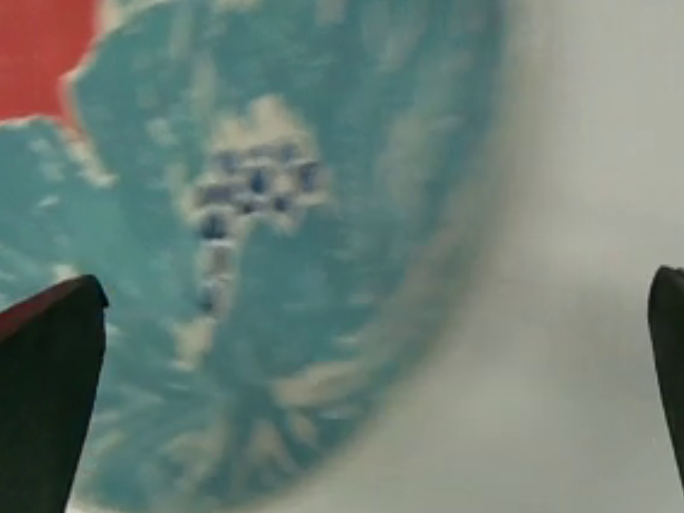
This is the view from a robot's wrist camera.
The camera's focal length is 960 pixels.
Operator: From the camera, how far is the spot at x=18, y=309?
(A) 28.5 centimetres (B) 13.3 centimetres (C) 61.0 centimetres (D) 6.2 centimetres
Robot: B
Operator: What's the z-distance of the spot at x=499, y=360 from the camera?
(A) 13.5 centimetres (B) 22.8 centimetres
Robot: B
Operator: Order the spot at x=290, y=71 and the spot at x=13, y=133 by distance to the camera: which is closest?
(A) the spot at x=290, y=71 (B) the spot at x=13, y=133
Robot: A
Operator: How far is the spot at x=290, y=71 away from the spot at x=449, y=80?
(A) 2.4 centimetres (B) 9.8 centimetres (C) 6.1 centimetres (D) 3.8 centimetres
Robot: D
Operator: Which is nearer to the camera, would you say: the spot at x=145, y=345 or the spot at x=449, y=80?
(A) the spot at x=145, y=345 (B) the spot at x=449, y=80
Robot: B
Operator: distance camera the spot at x=34, y=480
(A) 12.9 centimetres (B) 7.4 centimetres
Robot: A
Operator: how far the spot at x=13, y=133 from the spot at x=34, y=480
(A) 9.2 centimetres (B) 5.5 centimetres (C) 15.4 centimetres
Robot: C
